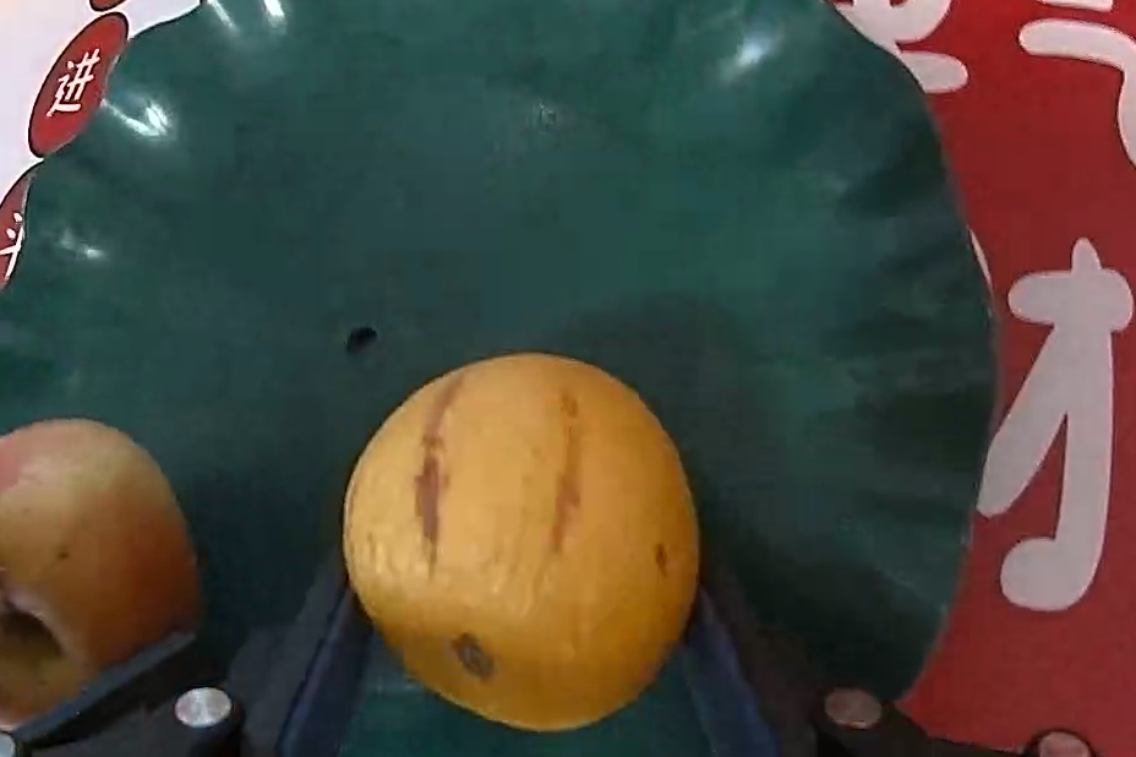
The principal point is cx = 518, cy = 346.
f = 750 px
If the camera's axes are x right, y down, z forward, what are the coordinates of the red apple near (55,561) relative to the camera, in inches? [-3.2, 1.3, 4.3]
